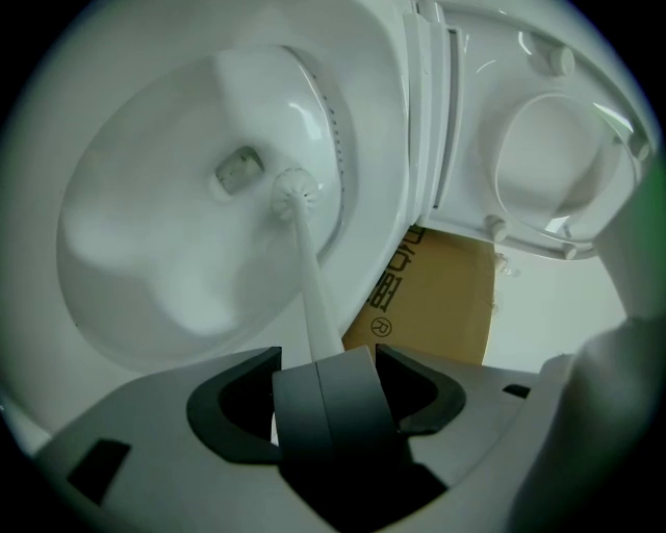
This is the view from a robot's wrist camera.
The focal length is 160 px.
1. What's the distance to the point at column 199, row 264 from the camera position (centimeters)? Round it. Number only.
20
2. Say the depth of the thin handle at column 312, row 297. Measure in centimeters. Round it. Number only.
11
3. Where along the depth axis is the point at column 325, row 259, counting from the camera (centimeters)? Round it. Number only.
26
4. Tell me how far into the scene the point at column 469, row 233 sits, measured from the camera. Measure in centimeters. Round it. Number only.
27
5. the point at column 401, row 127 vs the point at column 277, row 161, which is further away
point at column 277, row 161
